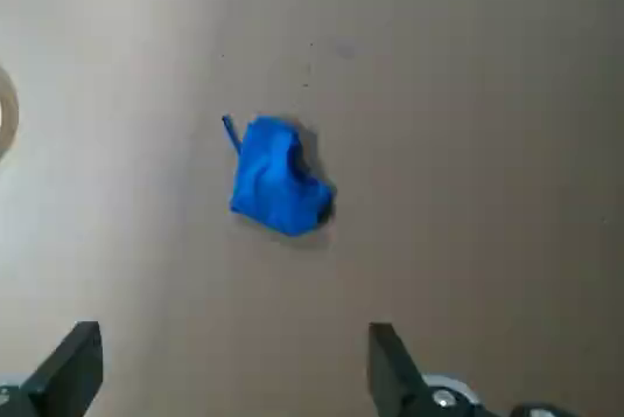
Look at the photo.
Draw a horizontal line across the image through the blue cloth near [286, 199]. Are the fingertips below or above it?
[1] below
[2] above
[1] below

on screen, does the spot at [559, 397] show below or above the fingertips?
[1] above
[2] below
[2] below

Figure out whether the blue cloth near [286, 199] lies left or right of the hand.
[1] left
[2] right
[2] right

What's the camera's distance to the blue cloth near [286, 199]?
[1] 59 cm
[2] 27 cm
[1] 59 cm

